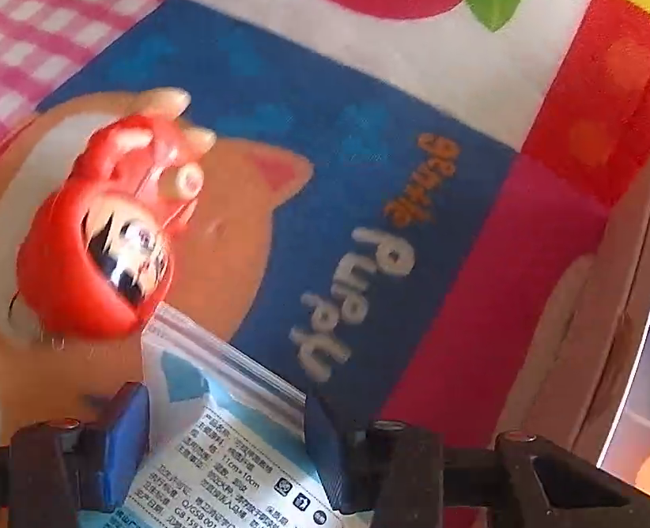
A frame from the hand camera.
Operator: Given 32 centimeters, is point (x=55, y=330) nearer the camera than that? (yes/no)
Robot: Yes.
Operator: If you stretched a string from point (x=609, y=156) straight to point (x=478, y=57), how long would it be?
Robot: 7.9 centimeters.
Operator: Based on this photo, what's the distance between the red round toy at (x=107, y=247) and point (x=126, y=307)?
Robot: 2.0 centimeters.
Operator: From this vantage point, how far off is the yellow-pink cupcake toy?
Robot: No yellow-pink cupcake toy in this image.
